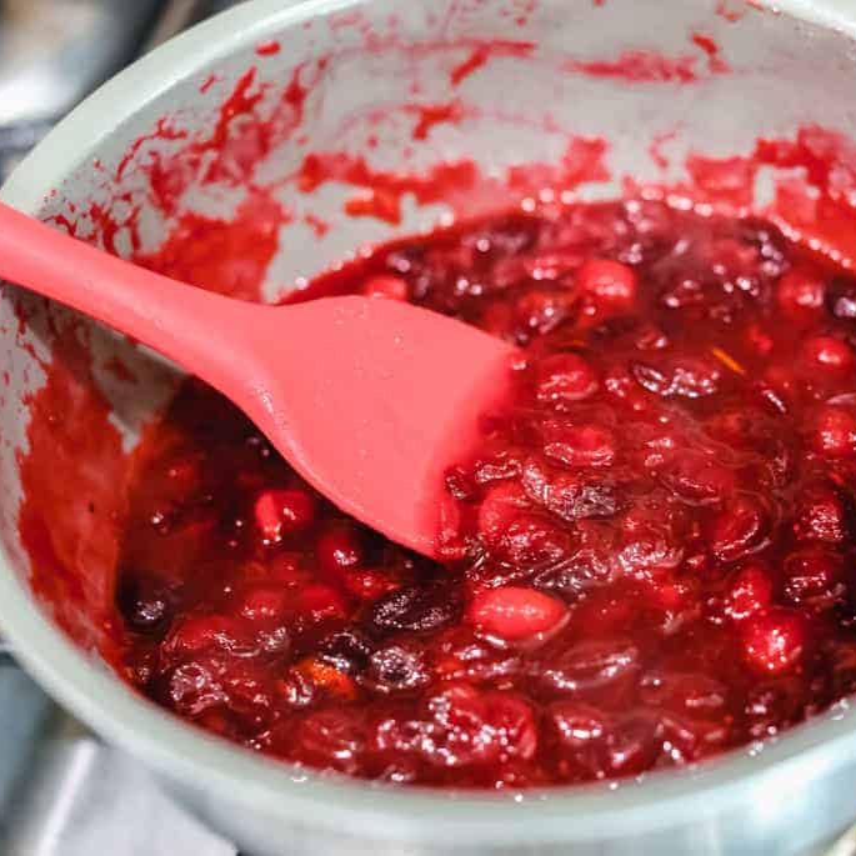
What would you say the width of the spatula head is? Approximately 5 centimeters.
how far away is the whole cranberry @ 515,612 from the camera in this shot Approximately 35 centimeters.
